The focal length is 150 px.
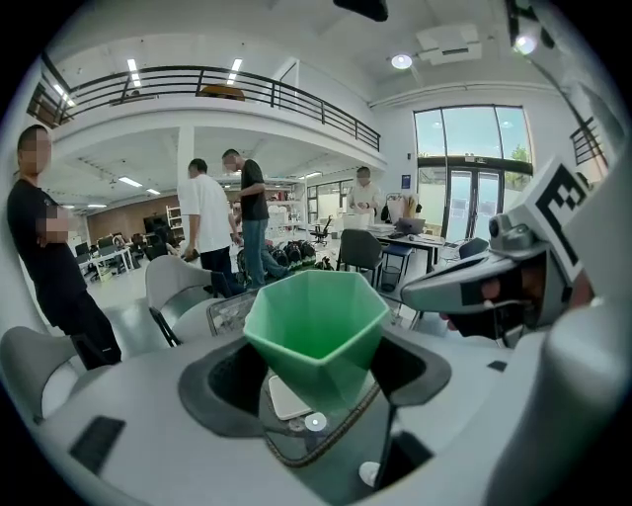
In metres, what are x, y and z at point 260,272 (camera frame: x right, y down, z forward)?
(-0.633, 0.207, 1.660)

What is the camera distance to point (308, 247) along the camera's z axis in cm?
255.1

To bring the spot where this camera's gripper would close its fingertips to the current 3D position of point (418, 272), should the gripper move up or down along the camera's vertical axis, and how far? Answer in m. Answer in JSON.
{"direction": "down", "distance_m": 0.274}

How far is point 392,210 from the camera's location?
4.28 m

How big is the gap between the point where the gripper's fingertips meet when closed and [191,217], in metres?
1.32

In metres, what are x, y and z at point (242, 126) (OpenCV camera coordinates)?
(-1.113, -1.949, 1.750)

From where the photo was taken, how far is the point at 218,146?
8.106 ft

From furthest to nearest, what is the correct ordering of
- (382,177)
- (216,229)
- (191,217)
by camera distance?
(382,177)
(216,229)
(191,217)

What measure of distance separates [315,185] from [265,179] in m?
4.33

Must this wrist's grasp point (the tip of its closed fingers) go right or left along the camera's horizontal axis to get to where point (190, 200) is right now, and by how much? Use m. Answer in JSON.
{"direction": "left", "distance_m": 0.974}

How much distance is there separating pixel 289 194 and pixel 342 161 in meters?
2.40

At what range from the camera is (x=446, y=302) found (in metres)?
0.10

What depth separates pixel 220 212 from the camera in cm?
114.3

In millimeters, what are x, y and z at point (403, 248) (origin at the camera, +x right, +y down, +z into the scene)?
(1326, -87, 2072)

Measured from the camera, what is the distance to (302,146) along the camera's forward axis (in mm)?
2701

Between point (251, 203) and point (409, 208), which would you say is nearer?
point (251, 203)

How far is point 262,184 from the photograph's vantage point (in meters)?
1.35

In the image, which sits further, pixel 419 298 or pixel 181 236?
pixel 181 236

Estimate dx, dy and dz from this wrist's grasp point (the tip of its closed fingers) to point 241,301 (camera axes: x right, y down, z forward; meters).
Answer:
(-0.324, 0.151, 0.479)

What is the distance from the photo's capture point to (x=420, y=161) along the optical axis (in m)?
3.62

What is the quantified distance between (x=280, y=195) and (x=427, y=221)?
170.61 inches

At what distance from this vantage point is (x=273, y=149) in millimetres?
2965

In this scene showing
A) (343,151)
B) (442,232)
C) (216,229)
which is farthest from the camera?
(442,232)

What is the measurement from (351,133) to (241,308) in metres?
4.57

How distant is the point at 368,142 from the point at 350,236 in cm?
421.8

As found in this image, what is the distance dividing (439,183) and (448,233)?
1.52m

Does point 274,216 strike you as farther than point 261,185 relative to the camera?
Yes
